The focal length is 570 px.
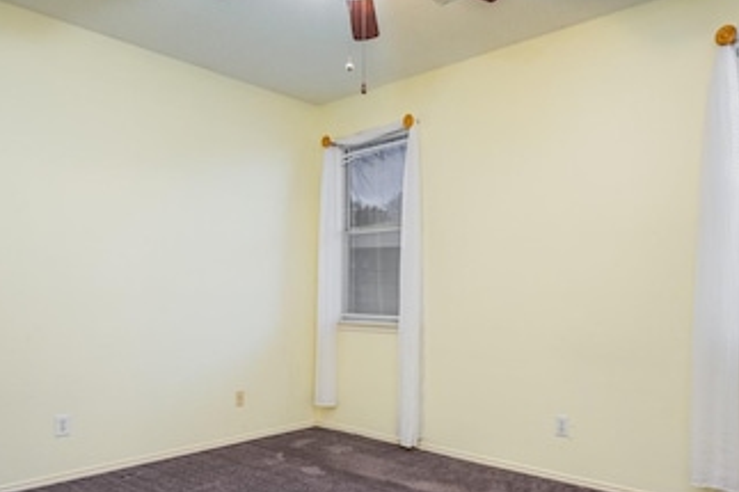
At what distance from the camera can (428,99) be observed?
12.9 ft

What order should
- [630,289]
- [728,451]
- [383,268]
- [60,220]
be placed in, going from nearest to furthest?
[728,451] < [630,289] < [60,220] < [383,268]

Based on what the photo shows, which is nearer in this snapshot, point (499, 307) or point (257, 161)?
point (499, 307)

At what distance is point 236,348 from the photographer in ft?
13.4

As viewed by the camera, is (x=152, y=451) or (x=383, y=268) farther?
(x=383, y=268)

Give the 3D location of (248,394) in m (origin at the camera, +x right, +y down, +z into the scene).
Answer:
(-0.85, 1.09, 4.12)

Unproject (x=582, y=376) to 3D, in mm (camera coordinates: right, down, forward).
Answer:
(1177, 723, 2988)

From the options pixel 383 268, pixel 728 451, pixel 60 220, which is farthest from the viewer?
pixel 383 268

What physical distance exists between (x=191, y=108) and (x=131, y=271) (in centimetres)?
115

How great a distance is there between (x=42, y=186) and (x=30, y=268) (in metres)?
0.46

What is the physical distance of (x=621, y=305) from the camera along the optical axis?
113 inches

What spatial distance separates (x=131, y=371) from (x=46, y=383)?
18.0 inches

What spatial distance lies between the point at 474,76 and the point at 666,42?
1168 mm

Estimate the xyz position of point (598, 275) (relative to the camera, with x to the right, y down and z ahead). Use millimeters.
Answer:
(1239, 170, 2969)

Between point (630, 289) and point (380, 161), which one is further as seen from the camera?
point (380, 161)

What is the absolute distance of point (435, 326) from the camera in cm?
374

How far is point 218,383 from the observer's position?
3.96 meters

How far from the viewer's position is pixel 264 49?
12.0 feet

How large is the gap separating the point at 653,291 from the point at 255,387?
9.11 feet

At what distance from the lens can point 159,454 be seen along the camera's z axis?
3.63 m

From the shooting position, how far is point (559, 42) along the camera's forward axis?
10.7 ft

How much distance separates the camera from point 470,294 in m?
3.57

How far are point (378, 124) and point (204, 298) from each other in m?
1.73
